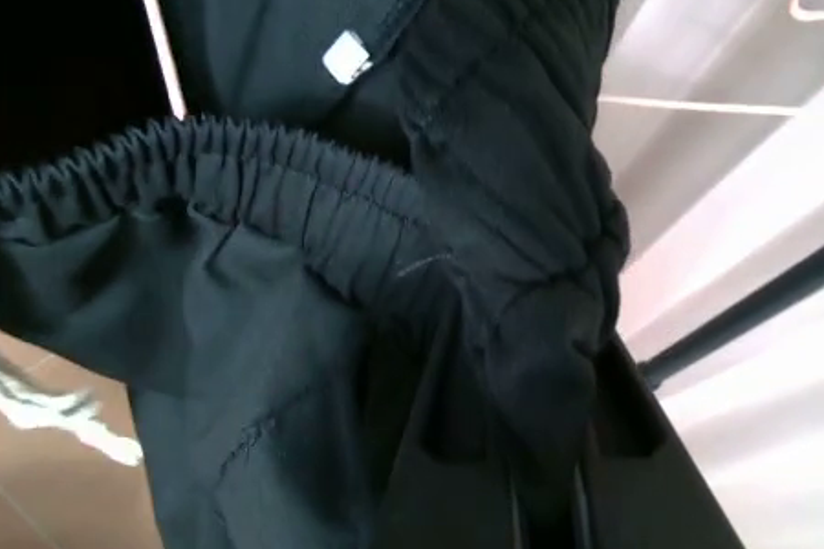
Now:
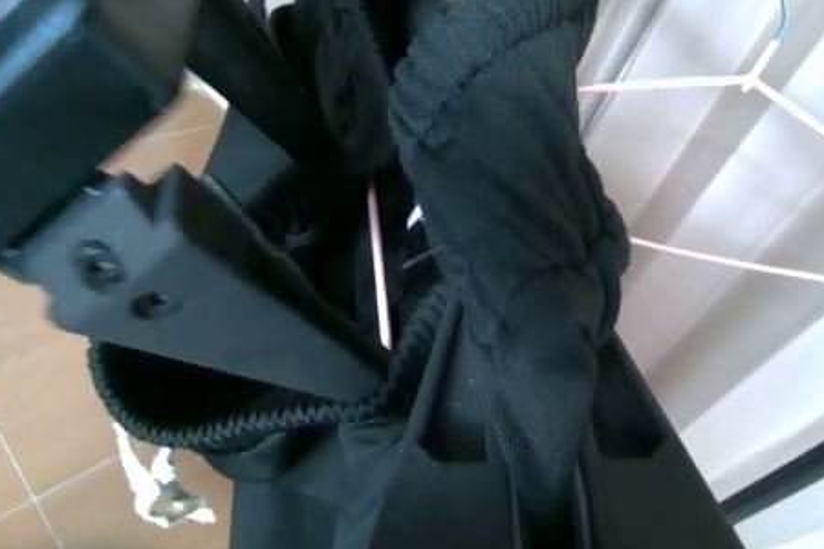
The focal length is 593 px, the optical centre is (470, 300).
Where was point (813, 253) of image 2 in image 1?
[744, 84]
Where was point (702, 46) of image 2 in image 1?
out of view
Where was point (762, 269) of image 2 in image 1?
[693, 107]
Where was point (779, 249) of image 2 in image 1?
[710, 82]
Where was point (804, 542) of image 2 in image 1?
[730, 374]
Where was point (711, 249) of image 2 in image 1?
[638, 88]
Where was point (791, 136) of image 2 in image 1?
out of view
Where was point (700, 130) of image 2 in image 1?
out of view
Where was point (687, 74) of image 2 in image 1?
out of view
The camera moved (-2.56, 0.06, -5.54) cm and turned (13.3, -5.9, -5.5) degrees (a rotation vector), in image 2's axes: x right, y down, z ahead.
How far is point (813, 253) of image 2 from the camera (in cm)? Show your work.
In image 1: (744, 84)
Lens distortion: small
Without the rotation = (744, 84) rotated by (-13.3, 5.9, 5.5) degrees = (819, 252)
Parallax in x = 819 − 813 = 6 px, too small to triangulate
Estimated depth ≈ 78.5 cm
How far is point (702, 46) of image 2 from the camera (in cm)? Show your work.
In image 1: out of view, so can't triangulate
Estimated depth ≈ 75.6 cm
